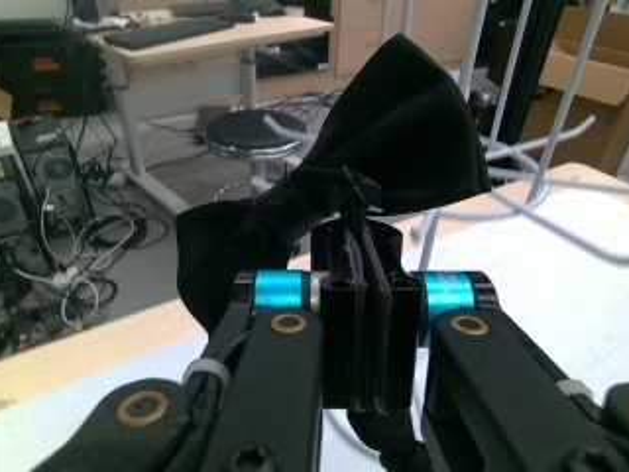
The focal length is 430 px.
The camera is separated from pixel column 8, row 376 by 36.2 cm.
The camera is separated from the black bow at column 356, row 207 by 10.1 cm.
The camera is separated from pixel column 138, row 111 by 168.1 cm.
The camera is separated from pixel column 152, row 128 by 237.7 cm.
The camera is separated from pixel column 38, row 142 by 137.4 cm.
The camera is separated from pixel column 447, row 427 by 7.3 cm.
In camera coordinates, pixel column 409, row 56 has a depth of 10.0 cm.
